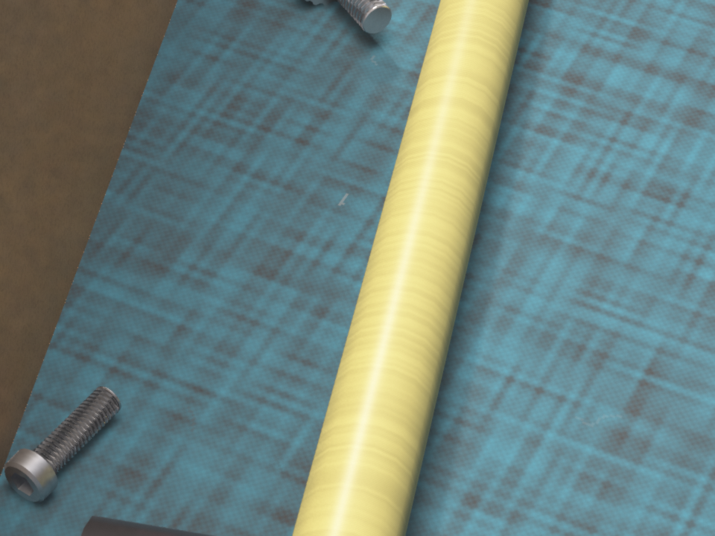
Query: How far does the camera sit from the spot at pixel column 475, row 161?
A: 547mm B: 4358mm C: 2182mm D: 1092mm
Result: A: 547mm
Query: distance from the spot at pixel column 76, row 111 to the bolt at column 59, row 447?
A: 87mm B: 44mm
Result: A: 87mm
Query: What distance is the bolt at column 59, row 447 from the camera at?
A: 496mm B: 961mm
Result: A: 496mm
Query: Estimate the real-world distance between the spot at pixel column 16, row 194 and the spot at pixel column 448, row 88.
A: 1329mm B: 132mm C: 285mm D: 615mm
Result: B: 132mm
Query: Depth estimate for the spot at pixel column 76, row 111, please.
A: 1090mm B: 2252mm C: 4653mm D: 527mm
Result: D: 527mm
